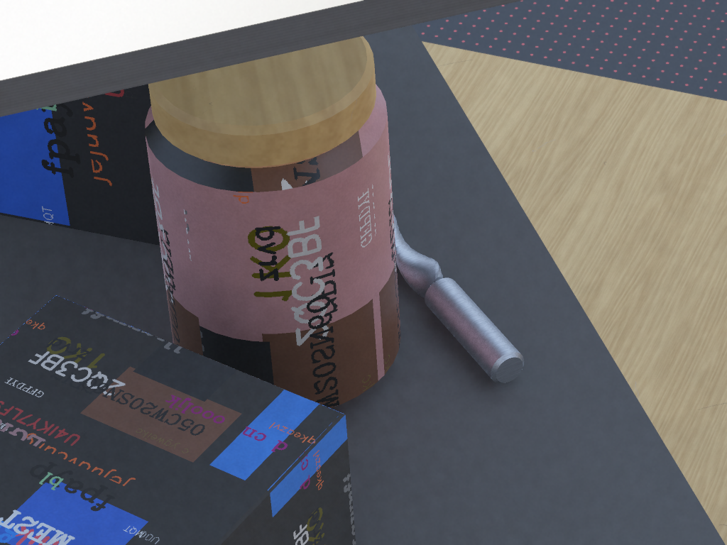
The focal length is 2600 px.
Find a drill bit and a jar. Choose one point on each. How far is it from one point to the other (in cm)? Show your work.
Drill bit: at (458, 314), depth ≈ 82.5 cm
Jar: at (280, 218), depth ≈ 75.1 cm
Gap in the image plane ≈ 6.2 cm
Depth gap = 82.5 − 75.1 = 7.4 cm
Distance = √(gap in the image plane² + depth gap²) = √(6.2² + 7.4²) = 9.7 cm
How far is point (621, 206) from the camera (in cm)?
135.7
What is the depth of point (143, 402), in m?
0.725
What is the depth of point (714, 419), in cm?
122.7
